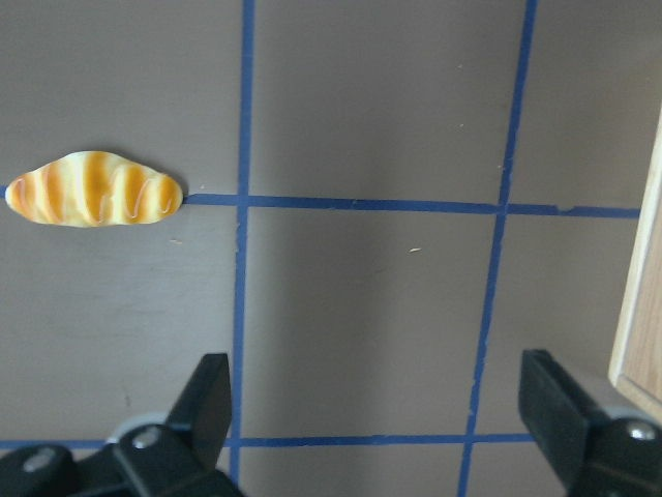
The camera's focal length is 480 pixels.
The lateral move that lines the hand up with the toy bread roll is 0.21 meters to the left.
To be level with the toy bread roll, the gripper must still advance 0.23 meters.
